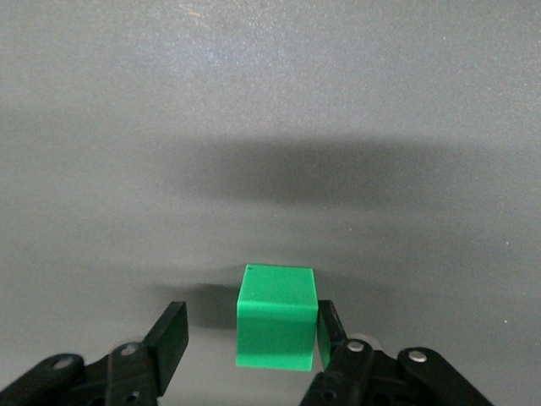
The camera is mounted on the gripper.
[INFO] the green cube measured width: 3.4 cm.
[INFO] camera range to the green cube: 13.9 cm.
